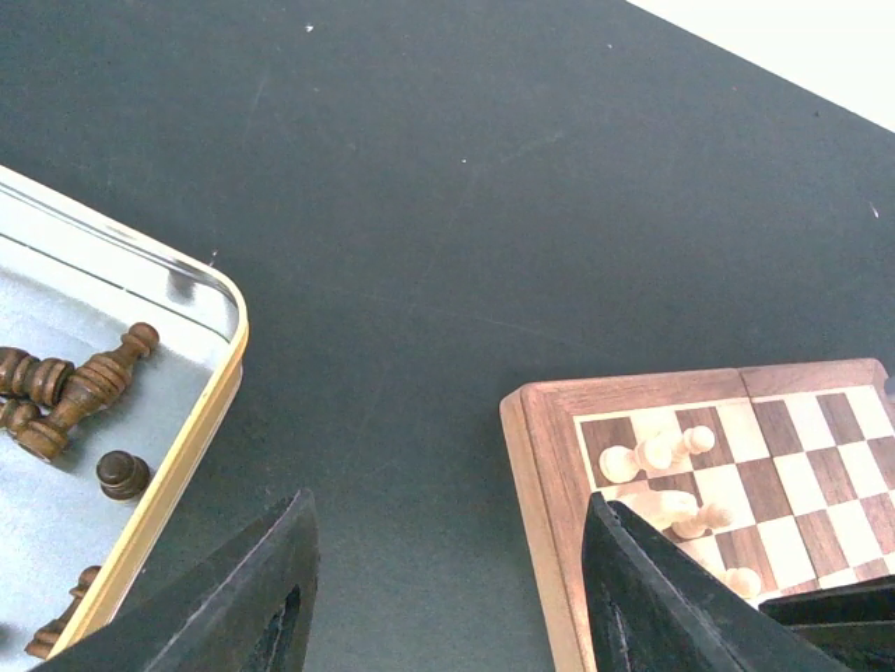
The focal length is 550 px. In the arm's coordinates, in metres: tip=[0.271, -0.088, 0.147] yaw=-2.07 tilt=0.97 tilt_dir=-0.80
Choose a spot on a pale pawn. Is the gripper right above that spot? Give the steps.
Pale pawn: pixel (713, 517)
Where the gripper would land: (311, 573)
Gap right in the picture: about 0.160 m
Gap up in the picture: about 0.024 m
Picture right, in the arm's axes = (cos(yaw), sin(yaw)) = (cos(-2.07), sin(-2.07)) = (-0.479, -0.878)
Picture up, in the arm's axes = (-sin(yaw), cos(yaw)) = (0.878, -0.479)
Move = gap right * picture right + gap up * picture up = 0.160 * (-0.479, -0.878) + 0.024 * (0.878, -0.479) = (-0.056, -0.152) m
Goal = tip + move = (0.271, -0.088) + (-0.056, -0.152) = (0.215, -0.240) m
Distance to move = sqrt((-0.056)^2 + (-0.152)^2) = 0.162 m
Lined up (within 0.02 m)? 0.162 >= 0.02, so no
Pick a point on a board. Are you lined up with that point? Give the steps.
Board: pixel (800, 462)
Where the gripper would land: (311, 573)
Gap right in the picture: about 0.255 m
Gap up in the picture: about 0.061 m
Picture right, in the arm's axes = (cos(yaw), sin(yaw)) = (cos(-2.07), sin(-2.07)) = (-0.479, -0.878)
Picture up, in the arm's axes = (-sin(yaw), cos(yaw)) = (0.878, -0.479)
Move = gap right * picture right + gap up * picture up = 0.255 * (-0.479, -0.878) + 0.061 * (0.878, -0.479) = (-0.069, -0.253) m
Goal = tip + move = (0.271, -0.088) + (-0.069, -0.253) = (0.202, -0.341) m
Distance to move = sqrt((-0.069)^2 + (-0.253)^2) = 0.262 m
Lined up (within 0.02 m)? 0.262 >= 0.02, so no
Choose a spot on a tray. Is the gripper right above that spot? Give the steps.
Tray: pixel (81, 276)
Where the gripper would land: (311, 573)
Gap right in the picture: about -0.105 m
Gap up in the picture: about 0.105 m
Picture right, in the arm's axes = (cos(yaw), sin(yaw)) = (cos(-2.07), sin(-2.07)) = (-0.479, -0.878)
Picture up, in the arm's axes = (-sin(yaw), cos(yaw)) = (0.878, -0.479)
Move = gap right * picture right + gap up * picture up = -0.105 * (-0.479, -0.878) + 0.105 * (0.878, -0.479) = (0.142, 0.042) m
Goal = tip + move = (0.271, -0.088) + (0.142, 0.042) = (0.413, -0.046) m
Distance to move = sqrt(0.142^2 + 0.042^2) = 0.148 m
Lined up (within 0.02 m)? 0.148 >= 0.02, so no
